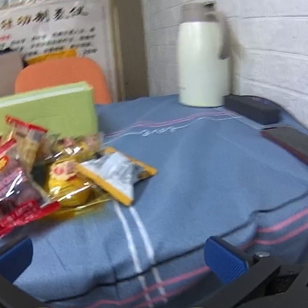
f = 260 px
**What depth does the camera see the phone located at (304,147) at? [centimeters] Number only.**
36.7

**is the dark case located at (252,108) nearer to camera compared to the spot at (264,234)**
No.

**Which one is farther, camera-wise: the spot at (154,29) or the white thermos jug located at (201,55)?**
spot at (154,29)

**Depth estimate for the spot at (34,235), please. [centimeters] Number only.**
22.3

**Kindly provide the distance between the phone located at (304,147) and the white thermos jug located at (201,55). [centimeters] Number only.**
33.3

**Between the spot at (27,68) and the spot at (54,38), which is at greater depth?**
spot at (54,38)

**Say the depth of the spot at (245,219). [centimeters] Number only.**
23.5

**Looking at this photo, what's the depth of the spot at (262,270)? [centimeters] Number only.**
7.6

